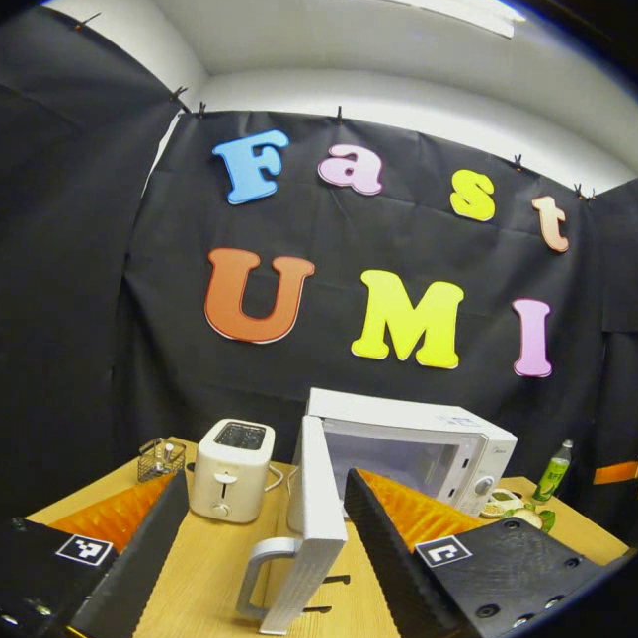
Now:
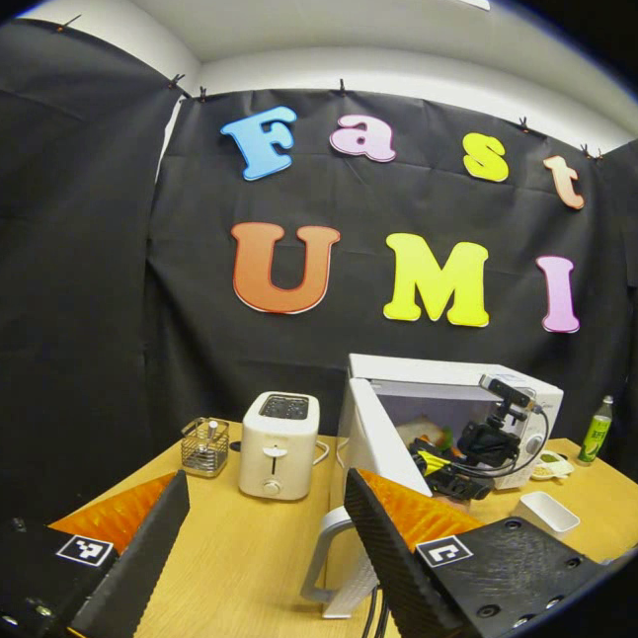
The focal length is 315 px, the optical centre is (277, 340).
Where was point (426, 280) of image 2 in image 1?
[397, 319]
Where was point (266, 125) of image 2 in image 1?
[257, 149]
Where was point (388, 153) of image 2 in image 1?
[374, 186]
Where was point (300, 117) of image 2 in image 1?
[292, 142]
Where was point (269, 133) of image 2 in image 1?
[259, 157]
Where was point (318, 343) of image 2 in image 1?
[282, 374]
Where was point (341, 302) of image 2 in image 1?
[309, 335]
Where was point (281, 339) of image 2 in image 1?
[247, 366]
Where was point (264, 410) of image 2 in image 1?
[220, 436]
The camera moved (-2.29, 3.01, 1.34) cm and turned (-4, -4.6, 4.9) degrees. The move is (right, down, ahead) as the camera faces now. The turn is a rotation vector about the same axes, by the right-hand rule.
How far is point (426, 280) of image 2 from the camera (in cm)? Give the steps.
Match in image 1: (397, 319)
Lens distortion: too large to triangulate
Estimated depth ≈ 86.6 cm
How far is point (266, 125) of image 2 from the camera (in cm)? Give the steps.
Match in image 1: (257, 149)
Lens distortion: too large to triangulate
Estimated depth ≈ 88.6 cm
